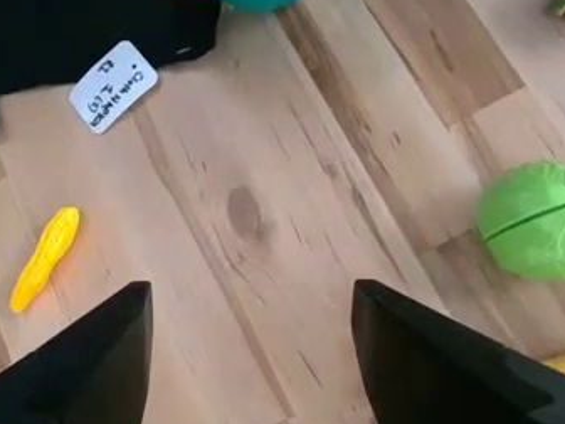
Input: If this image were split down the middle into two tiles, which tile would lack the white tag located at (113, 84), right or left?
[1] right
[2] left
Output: 1
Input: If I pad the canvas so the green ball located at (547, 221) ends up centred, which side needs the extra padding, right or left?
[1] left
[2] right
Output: 2
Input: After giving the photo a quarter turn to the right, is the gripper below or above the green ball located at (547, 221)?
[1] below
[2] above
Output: 2
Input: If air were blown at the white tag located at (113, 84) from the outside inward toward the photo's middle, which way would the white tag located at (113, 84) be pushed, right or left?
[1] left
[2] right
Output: 2
